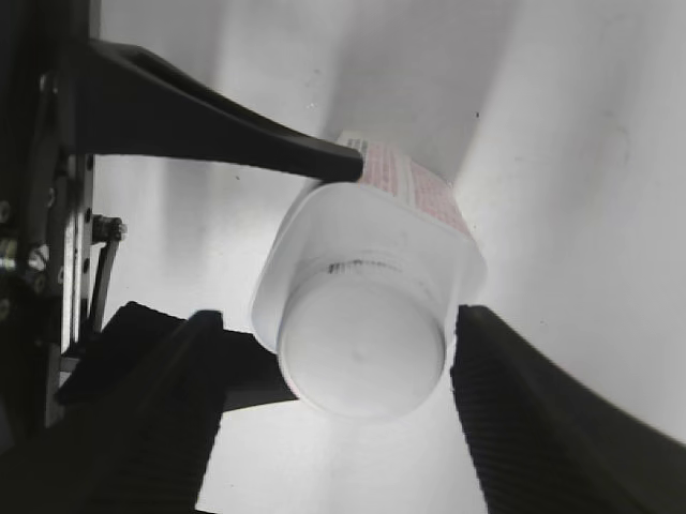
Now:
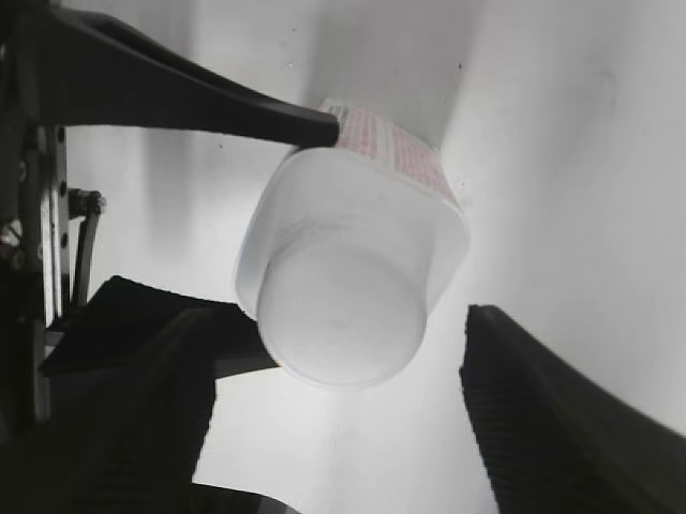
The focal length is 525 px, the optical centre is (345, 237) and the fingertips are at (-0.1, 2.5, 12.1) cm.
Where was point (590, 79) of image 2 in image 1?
[604, 133]
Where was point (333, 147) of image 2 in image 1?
[357, 182]
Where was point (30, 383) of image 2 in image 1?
[42, 412]
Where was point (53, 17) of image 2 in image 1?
[91, 50]
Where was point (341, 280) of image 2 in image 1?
[362, 315]
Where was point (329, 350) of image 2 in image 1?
[346, 383]
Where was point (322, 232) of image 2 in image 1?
[343, 266]
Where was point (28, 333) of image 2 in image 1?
[44, 359]
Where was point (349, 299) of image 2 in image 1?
[368, 334]
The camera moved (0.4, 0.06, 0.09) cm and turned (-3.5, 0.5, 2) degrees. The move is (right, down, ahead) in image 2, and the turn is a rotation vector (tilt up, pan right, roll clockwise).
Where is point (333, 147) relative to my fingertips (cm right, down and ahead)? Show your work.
Same point in image 1: (357, 182)
Lens distortion: small
Corrected for the turn = (357, 182) rotated by (3.5, -0.5, -2) degrees = (350, 149)
Parallax in x = 350 - 333 = 17 px
Pixels from centre = 350 - 345 = 5 px
Depth = (focal length × move right - pixels from centre × move ahead) / parallax = (525 × 0.4 - 5 × 0.09) / 17 = (210 - 0.45) / 17 = 209.55 / 17 = 12.3 cm
Right of the camera = (x - centre x) × depth / focal length = (333 - 345) × 12.3 / 525 = -0.3 cm
Down from the camera = (y - centre y) × depth / focal length = (147 - 237) × 12.3 / 525 = -2.1 cm
From the fingertips = (right, down, depth) - fingertips = (-0.3, -2.1, 12.3) - (-0.1, 2.5, 12.1) = (-0.2, -4.6, 0.2) cm
Between the fingers? no
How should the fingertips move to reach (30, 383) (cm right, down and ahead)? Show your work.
Same point in image 1: (42, 412)
Lens distortion: small
Corrected for the turn = (42, 412) rotated by (3.5, -0.5, -2) degrees = (47, 388)
Parallax in x = 47 - 30 = 17 px
Pixels from centre = 47 - 345 = -298 px
Depth = (focal length × move right - pixels from centre × move ahead) / parallax = (525 × 0.4 - (-298) × 0.09) / 17 = (210 - (-26.82)) / 17 = 236.82 / 17 = 13.9 cm
Right of the camera = (x - centre x) × depth / focal length = (30 - 345) × 13.9 / 525 = -8.3 cm
Down from the camera = (y - centre y) × depth / focal length = (383 - 237) × 13.9 / 525 = 3.9 cm
From the fingertips = (right, down, depth) - fingertips = (-8.3, 3.9, 13.9) - (-0.1, 2.5, 12.1) = (-8.2, 1.4, 1.8) cm
Between the fingers? no
